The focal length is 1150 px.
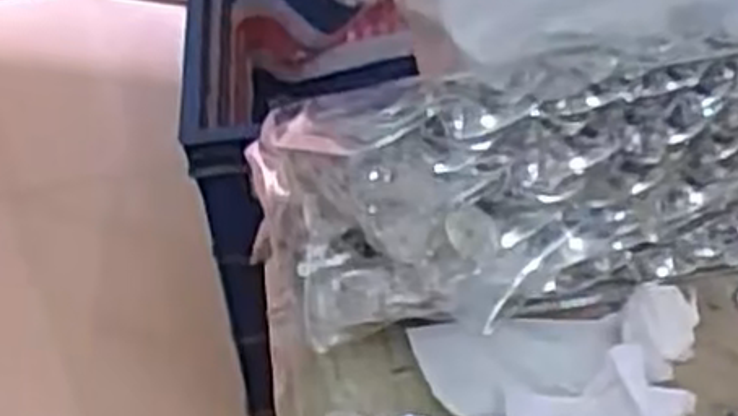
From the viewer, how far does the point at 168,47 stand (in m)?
2.60

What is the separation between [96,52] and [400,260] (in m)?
2.21

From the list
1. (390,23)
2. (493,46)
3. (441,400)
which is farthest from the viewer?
(390,23)

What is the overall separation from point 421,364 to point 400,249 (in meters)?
0.06

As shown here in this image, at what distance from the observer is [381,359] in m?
0.56

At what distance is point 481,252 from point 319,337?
9.4 cm

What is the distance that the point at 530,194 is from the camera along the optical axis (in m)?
0.54

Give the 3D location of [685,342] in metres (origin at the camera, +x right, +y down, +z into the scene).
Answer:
(0.149, 0.063, 0.540)

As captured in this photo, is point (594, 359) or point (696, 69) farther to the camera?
point (696, 69)

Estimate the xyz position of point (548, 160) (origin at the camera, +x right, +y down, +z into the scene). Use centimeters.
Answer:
(8.7, -2.3, 55.8)

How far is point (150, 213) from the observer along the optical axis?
2.10 m

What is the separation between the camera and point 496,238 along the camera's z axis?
51.8cm

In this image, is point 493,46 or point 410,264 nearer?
point 410,264

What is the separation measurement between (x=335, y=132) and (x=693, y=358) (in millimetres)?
210

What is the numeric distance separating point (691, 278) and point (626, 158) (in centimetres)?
7.1

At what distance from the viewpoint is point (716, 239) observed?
1.949 feet

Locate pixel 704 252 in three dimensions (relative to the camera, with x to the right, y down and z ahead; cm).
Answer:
(17.3, 2.3, 59.0)

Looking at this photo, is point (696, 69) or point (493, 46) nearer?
point (696, 69)

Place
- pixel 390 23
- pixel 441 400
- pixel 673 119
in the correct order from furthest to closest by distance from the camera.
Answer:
pixel 390 23, pixel 673 119, pixel 441 400

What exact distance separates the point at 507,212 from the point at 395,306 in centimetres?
8.2

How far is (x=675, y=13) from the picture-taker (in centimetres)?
75.9

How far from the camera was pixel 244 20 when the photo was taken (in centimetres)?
196.0
